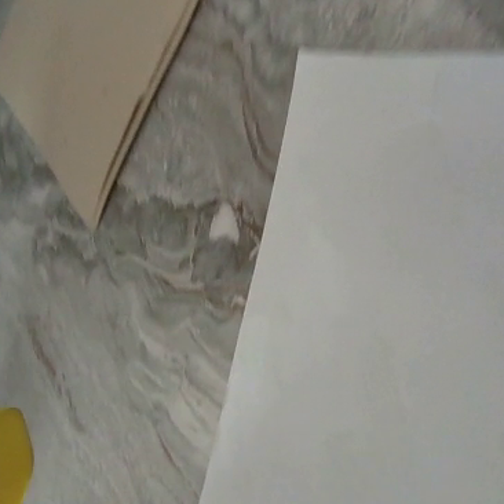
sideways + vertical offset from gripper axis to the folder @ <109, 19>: Left by 0.122 meters, up by 0.044 meters
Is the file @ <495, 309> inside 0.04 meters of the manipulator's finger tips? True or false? False
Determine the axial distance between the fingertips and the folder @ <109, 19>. 0.320 meters
